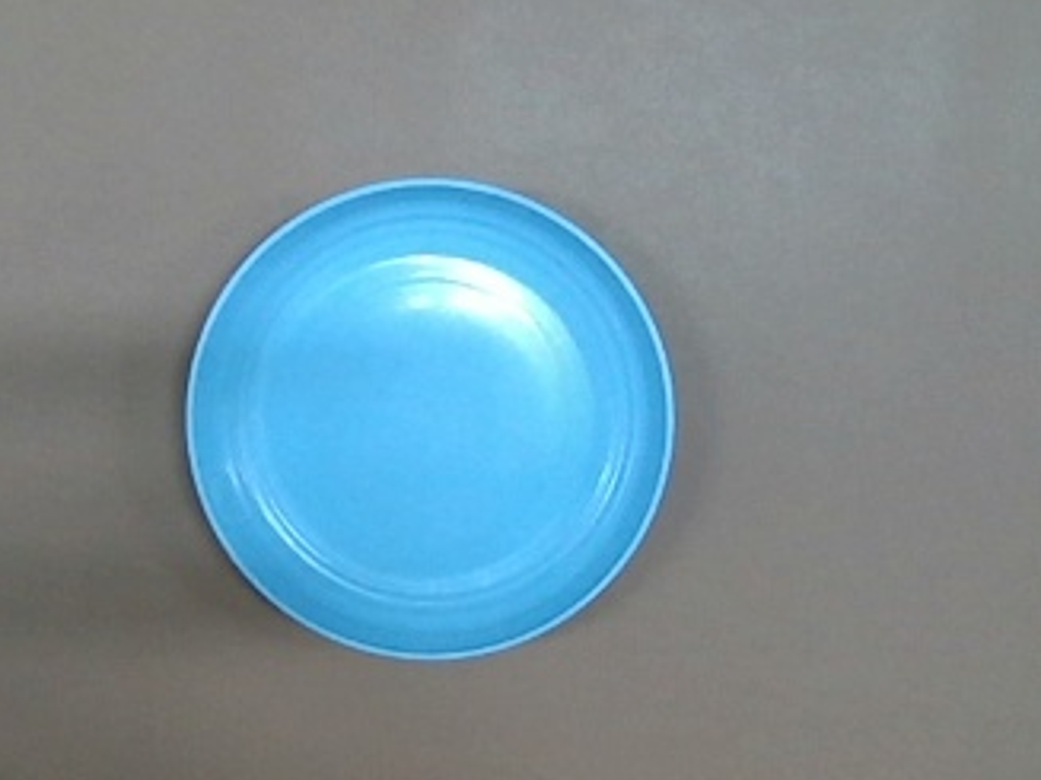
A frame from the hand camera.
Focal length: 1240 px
Query: Width across the blue plate at 431,421, please.
Result: 19.8 centimetres
Query: Guess how far the blue plate at 431,421 is from the lens.
Result: 51.7 centimetres
